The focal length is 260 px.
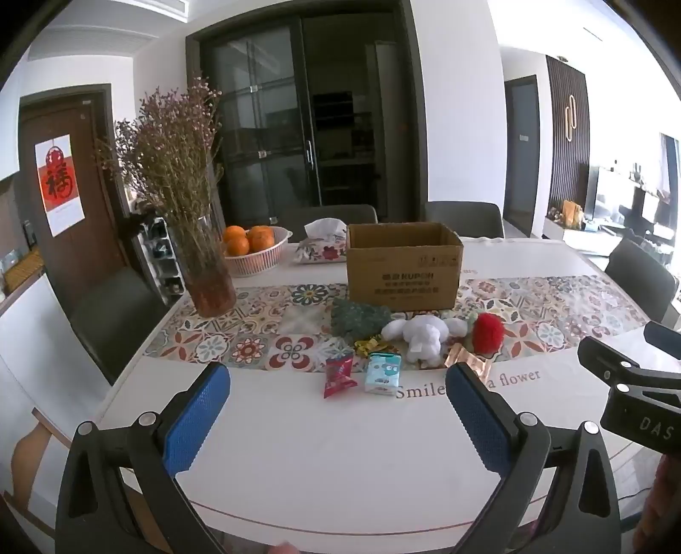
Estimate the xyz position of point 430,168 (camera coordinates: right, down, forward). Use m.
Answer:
(0.589, -0.768, 1.459)

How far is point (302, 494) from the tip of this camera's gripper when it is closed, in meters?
0.26

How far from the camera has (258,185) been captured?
1.73 metres

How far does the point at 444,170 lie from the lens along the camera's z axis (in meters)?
1.45

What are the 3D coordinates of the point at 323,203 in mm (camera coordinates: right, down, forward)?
(-101, -611, 1785)

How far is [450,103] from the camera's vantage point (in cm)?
120.6

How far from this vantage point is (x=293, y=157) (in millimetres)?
1601

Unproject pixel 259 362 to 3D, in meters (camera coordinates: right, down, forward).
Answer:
(-0.146, 0.135, 0.464)

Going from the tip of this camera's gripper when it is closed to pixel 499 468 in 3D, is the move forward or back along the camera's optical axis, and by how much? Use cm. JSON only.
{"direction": "back", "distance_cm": 7.4}

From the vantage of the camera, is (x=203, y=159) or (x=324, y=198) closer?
(x=203, y=159)

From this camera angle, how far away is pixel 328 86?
1.40m

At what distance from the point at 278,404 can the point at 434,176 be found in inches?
62.71

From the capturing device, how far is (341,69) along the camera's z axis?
132.8 cm

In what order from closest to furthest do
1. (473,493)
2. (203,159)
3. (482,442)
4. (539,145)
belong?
(482,442) < (473,493) < (203,159) < (539,145)

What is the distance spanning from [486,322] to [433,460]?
0.820 feet

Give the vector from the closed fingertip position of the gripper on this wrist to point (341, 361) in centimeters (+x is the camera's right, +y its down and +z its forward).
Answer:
(0.7, 8.2, 28.6)

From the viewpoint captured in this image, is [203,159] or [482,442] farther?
[203,159]

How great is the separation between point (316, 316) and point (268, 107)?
1591 mm

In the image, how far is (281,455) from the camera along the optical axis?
0.31 metres

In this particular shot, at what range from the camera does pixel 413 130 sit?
143.3 cm

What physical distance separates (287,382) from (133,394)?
345mm

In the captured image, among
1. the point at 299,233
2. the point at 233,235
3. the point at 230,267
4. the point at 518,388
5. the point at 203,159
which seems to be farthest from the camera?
the point at 299,233

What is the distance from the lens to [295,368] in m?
0.45

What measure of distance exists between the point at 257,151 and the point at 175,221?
1410 mm

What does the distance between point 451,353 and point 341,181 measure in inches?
65.84

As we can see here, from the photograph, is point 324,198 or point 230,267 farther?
point 324,198

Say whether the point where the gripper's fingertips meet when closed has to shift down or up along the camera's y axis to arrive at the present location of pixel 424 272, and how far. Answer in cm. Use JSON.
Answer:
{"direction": "up", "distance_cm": 6.9}
